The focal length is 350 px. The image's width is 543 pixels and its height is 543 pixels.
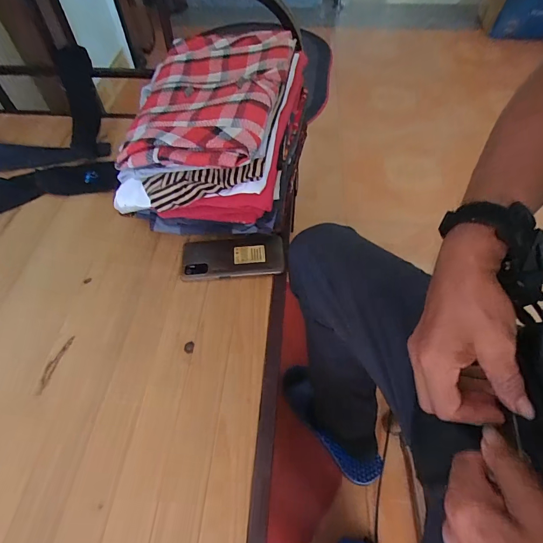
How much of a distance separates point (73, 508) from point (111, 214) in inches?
17.23

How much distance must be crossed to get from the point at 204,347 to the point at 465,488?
1.097 ft

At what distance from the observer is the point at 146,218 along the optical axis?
610mm

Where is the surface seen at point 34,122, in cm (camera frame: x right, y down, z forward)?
(-51.2, -32.1, 76.1)

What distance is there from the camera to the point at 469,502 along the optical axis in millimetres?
221

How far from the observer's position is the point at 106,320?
1.633 feet

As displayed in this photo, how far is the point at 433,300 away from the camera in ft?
0.981

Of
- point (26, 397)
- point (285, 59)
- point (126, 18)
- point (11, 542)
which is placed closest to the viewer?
point (11, 542)

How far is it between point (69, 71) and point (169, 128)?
18.94 inches

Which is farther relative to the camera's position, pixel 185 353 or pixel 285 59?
pixel 285 59

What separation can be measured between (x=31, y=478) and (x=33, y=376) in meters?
0.123

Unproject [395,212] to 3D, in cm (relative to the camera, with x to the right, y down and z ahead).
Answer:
(41.7, -19.8, 118.3)

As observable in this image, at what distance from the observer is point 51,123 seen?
76.1 centimetres

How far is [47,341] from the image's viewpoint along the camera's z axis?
487 mm

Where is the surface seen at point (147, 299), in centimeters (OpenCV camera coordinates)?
(-18.2, 4.1, 51.5)

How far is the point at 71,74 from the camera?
2.516 ft

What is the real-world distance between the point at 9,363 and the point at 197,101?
443 millimetres

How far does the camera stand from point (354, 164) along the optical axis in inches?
53.67

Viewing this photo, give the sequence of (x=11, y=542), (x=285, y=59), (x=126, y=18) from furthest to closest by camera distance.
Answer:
(x=126, y=18) → (x=285, y=59) → (x=11, y=542)

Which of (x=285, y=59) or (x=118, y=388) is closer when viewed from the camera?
(x=118, y=388)

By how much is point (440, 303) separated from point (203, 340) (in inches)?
12.33

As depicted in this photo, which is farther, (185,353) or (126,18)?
(126,18)

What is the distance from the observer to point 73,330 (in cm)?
49.3
